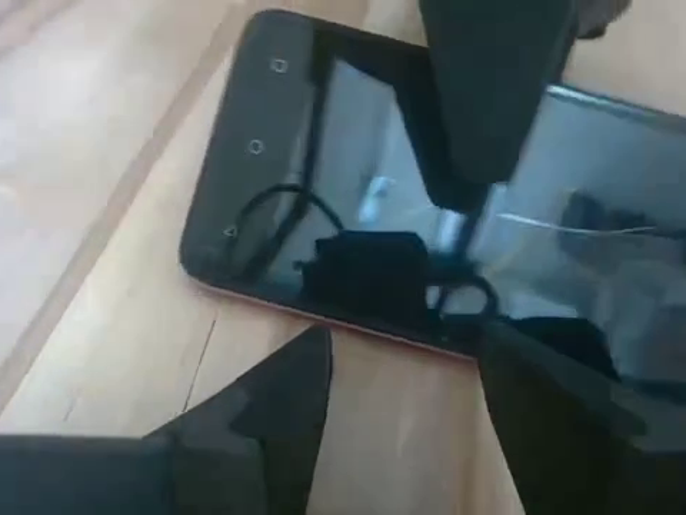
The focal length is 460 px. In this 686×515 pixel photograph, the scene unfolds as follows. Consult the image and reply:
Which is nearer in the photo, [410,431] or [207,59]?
[410,431]

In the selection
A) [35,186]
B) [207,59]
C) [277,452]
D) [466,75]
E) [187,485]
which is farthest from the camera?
[207,59]

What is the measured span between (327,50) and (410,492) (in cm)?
10.7

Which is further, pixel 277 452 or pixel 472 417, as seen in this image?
pixel 472 417

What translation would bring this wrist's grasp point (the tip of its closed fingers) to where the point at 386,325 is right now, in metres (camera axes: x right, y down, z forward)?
(-0.005, -0.003, 0.003)

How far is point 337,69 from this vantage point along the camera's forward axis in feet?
0.389

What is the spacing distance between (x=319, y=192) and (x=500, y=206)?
46mm

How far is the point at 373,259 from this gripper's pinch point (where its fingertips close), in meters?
0.021

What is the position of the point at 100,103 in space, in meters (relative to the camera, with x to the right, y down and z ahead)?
(-0.077, -0.049, 0.150)

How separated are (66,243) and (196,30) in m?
0.102

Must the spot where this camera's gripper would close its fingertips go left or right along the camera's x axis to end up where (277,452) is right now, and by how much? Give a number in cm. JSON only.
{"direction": "left", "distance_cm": 2.4}

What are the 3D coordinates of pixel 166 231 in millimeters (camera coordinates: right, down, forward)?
(-47, -7, 125)

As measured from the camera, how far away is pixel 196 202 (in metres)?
0.117

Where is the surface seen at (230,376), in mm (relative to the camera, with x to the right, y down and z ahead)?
(-25, 27, 106)

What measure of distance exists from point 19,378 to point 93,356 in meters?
0.014

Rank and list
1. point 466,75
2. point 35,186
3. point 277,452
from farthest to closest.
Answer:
point 35,186, point 466,75, point 277,452

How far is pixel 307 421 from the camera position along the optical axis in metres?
0.078

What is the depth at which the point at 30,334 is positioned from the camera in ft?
0.347

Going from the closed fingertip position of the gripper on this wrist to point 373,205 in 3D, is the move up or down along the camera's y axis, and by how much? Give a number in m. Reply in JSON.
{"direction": "up", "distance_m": 0.032}

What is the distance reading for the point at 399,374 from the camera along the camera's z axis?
0.110 meters

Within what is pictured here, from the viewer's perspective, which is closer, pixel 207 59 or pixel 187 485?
pixel 187 485

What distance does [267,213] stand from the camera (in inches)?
4.53

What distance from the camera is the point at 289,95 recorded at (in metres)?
0.119

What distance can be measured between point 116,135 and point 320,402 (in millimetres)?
107

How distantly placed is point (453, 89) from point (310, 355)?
0.062 metres

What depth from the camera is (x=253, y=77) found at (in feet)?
0.394

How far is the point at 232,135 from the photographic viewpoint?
11.9 centimetres
